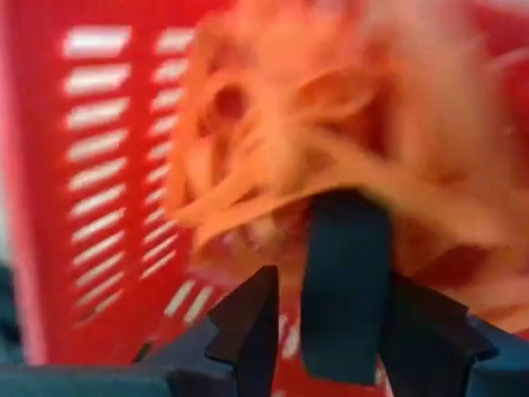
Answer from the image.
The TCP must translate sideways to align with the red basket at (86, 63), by 2 in left.
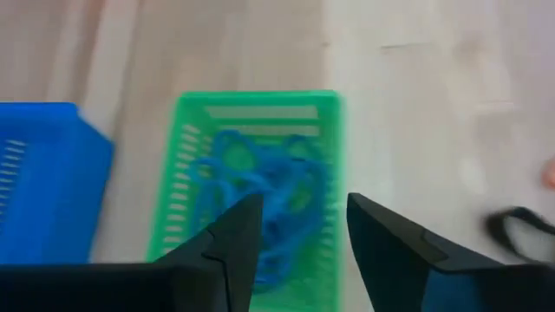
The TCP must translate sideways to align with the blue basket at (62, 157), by 6 in left.
